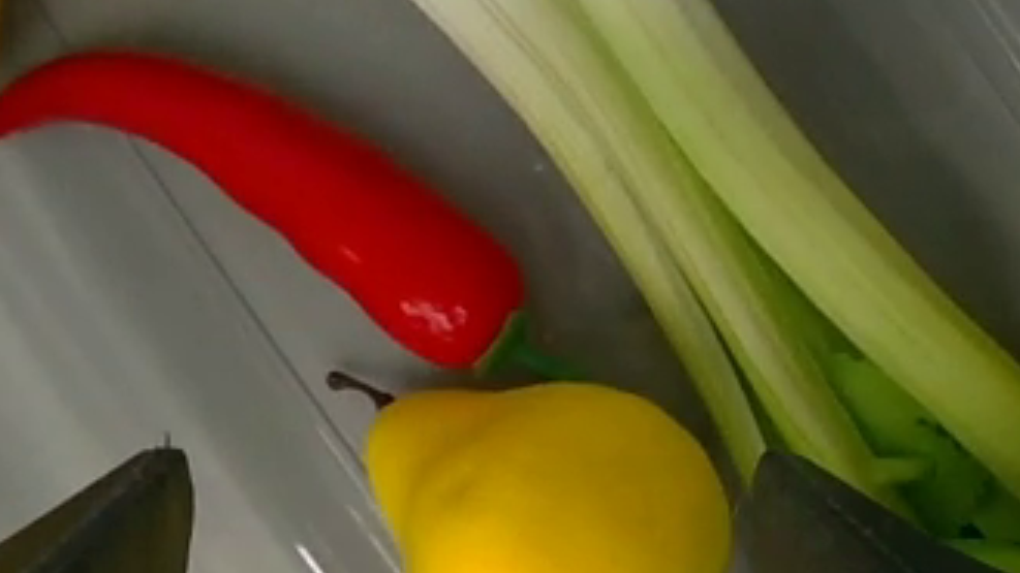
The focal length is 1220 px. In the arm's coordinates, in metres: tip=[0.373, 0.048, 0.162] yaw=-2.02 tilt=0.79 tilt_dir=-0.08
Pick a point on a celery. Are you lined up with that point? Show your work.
Celery: at (559, 29)
Where the gripper would land, going straight down: (657, 334)
Offset right in the image ≈ -0.019 m
Offset up in the image ≈ 0.062 m
Image right, in the arm's axes = (cos(yaw), sin(yaw)) = (cos(-2.02), sin(-2.02)) = (-0.434, -0.901)
Image up, in the arm's axes = (-sin(yaw), cos(yaw)) = (0.901, -0.434)
Move = offset right × image right + offset up × image up = -0.019 × (-0.434, -0.901) + 0.062 × (0.901, -0.434) = (0.064, -0.010) m
New position = tip + move = (0.373, 0.048) + (0.064, -0.010) = (0.437, 0.038) m
Distance to move = √(0.064² + (-0.010)²) = 0.065 m
Lined up (within 0.02 m)? 0.065 ≥ 0.02, so no
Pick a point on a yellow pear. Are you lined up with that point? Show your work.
Yellow pear: at (547, 549)
Where the gripper would land, going straight down: (657, 334)
Offset right in the image ≈ -0.012 m
Offset up in the image ≈ -0.036 m
Image right, in the arm's axes = (cos(yaw), sin(yaw)) = (cos(-2.02), sin(-2.02)) = (-0.434, -0.901)
Image up, in the arm's axes = (-sin(yaw), cos(yaw)) = (0.901, -0.434)
Move = offset right × image right + offset up × image up = -0.012 × (-0.434, -0.901) + (-0.036) × (0.901, -0.434) = (-0.027, 0.026) m
New position = tip + move = (0.373, 0.048) + (-0.027, 0.026) = (0.346, 0.074) m
Distance to move = √((-0.027)² + 0.026²) = 0.037 m
Lined up (within 0.02 m)? 0.037 ≥ 0.02, so no
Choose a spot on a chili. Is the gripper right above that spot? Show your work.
Chili: at (268, 174)
Where the gripper would land, going straight down: (657, 334)
Offset right in the image ≈ -0.088 m
Offset up in the image ≈ 0.032 m
Image right, in the arm's axes = (cos(yaw), sin(yaw)) = (cos(-2.02), sin(-2.02)) = (-0.434, -0.901)
Image up, in the arm's axes = (-sin(yaw), cos(yaw)) = (0.901, -0.434)
Move = offset right × image right + offset up × image up = -0.088 × (-0.434, -0.901) + 0.032 × (0.901, -0.434) = (0.067, 0.065) m
New position = tip + move = (0.373, 0.048) + (0.067, 0.065) = (0.440, 0.113) m
Distance to move = √(0.067² + 0.065²) = 0.093 m
Lined up (within 0.02 m)? 0.093 ≥ 0.02, so no
